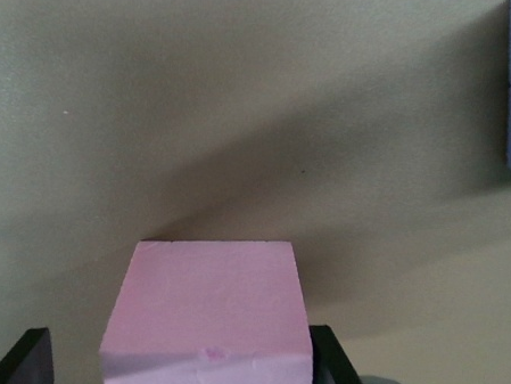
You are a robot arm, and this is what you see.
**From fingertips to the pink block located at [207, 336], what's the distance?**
3.9cm

